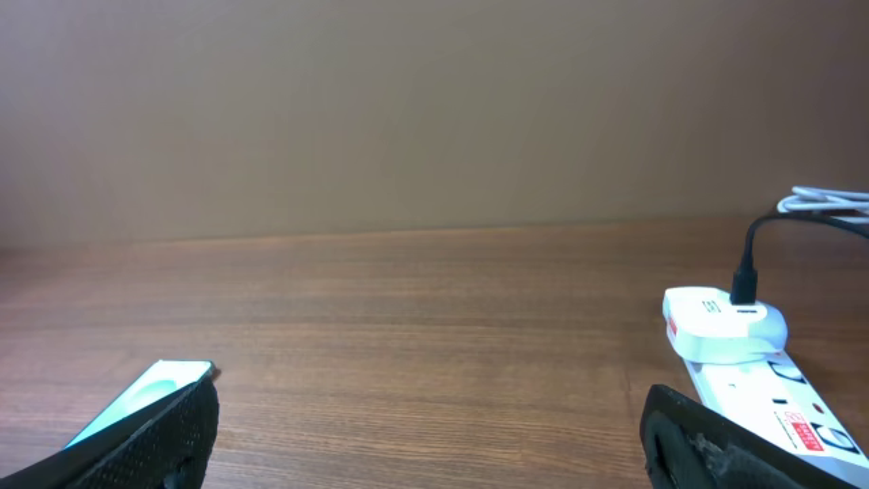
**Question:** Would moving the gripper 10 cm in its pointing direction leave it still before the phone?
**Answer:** yes

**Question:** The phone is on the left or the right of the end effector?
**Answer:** left

